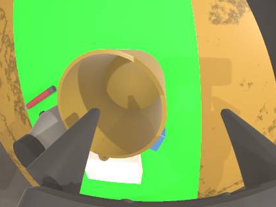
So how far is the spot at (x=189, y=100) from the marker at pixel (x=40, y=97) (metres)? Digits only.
0.241

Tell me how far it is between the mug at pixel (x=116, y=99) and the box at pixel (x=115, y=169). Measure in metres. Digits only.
0.109

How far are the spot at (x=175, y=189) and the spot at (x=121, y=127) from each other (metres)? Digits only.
0.198

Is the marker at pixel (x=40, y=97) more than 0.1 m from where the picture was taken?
Yep

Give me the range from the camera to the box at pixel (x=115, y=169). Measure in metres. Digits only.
0.230

